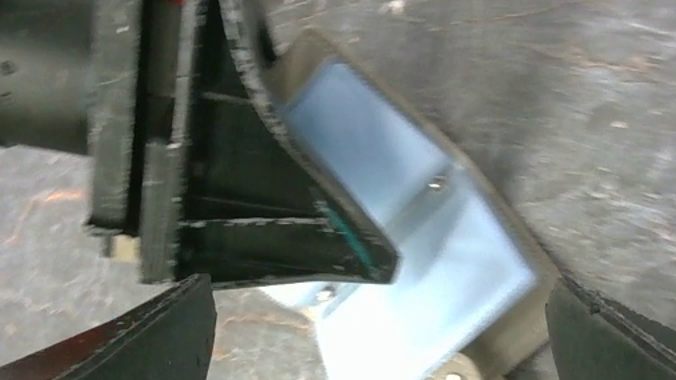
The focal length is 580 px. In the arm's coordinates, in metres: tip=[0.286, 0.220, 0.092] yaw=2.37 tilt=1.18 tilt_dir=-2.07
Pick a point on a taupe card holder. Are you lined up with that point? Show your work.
Taupe card holder: at (423, 338)
Where the gripper would land, going straight down: (474, 299)
Gap right in the image ≈ -0.021 m
Gap up in the image ≈ -0.012 m
Image right, in the arm's axes = (cos(yaw), sin(yaw)) = (cos(2.37), sin(2.37)) = (-0.717, 0.697)
Image up, in the arm's axes = (-sin(yaw), cos(yaw)) = (-0.697, -0.717)
Move = gap right × image right + gap up × image up = -0.021 × (-0.717, 0.697) + (-0.012) × (-0.697, -0.717) = (0.023, -0.006) m
New position = tip + move = (0.286, 0.220) + (0.023, -0.006) = (0.309, 0.214) m
Length of the move = √(0.023² + (-0.006)²) = 0.024 m
Lined up (within 0.02 m)? 0.024 ≥ 0.02, so no
